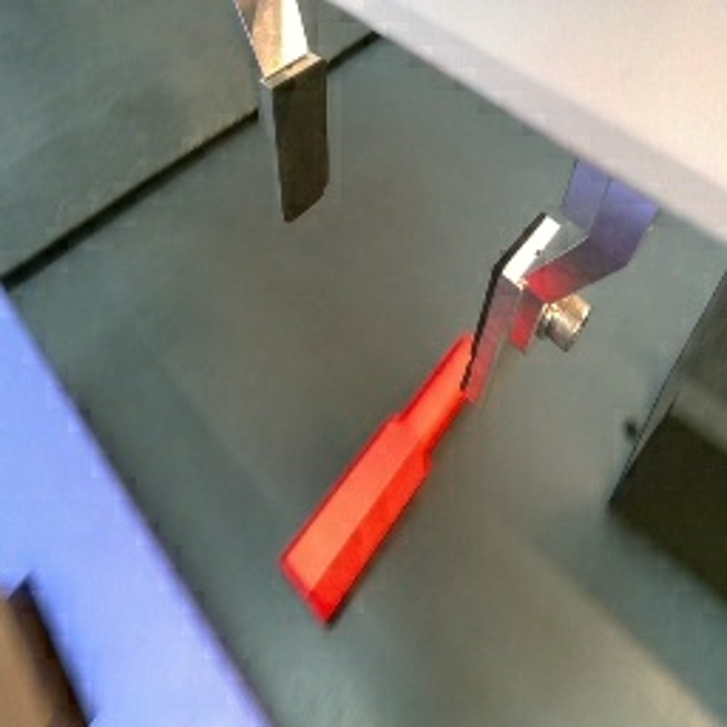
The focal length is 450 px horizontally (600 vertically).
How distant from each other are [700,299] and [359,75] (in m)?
0.249

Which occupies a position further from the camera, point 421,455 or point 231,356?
point 231,356

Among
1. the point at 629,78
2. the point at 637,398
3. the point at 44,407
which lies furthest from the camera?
the point at 637,398

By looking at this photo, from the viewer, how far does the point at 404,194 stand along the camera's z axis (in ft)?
0.857

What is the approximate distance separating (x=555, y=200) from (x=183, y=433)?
0.219 meters

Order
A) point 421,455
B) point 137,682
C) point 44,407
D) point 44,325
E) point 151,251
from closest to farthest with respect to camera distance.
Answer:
1. point 137,682
2. point 44,407
3. point 421,455
4. point 44,325
5. point 151,251

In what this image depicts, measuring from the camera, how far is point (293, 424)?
0.187 meters

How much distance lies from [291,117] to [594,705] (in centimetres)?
16.9

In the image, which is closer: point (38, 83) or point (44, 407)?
point (44, 407)

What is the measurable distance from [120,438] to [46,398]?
60 millimetres

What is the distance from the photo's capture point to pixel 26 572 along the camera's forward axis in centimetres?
10.6

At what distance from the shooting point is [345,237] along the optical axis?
0.804 ft

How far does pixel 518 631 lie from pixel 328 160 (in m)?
0.143

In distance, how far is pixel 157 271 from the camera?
238 mm

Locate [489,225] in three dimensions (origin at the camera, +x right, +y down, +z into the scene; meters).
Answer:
(0.074, -0.058, 0.245)

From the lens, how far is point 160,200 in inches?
10.66

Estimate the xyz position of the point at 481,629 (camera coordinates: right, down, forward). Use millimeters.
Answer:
(42, 65, 146)

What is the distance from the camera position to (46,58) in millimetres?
242

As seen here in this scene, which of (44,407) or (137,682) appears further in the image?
(44,407)

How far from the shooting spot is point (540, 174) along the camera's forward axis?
266 millimetres

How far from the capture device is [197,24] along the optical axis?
28.3 centimetres

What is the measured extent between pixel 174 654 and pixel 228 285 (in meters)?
0.159

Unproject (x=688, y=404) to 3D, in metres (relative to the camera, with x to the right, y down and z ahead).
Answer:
(0.096, 0.008, 0.126)
